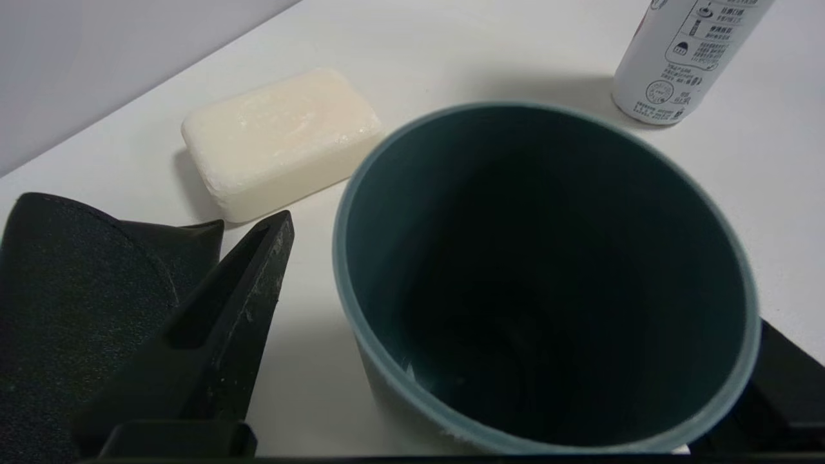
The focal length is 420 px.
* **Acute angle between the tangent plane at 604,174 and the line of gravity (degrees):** 7
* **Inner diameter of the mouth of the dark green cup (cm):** 6.4
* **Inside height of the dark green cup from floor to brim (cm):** 9.8
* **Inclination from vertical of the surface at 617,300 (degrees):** 6
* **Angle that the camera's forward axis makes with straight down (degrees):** 35
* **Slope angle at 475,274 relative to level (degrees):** 83
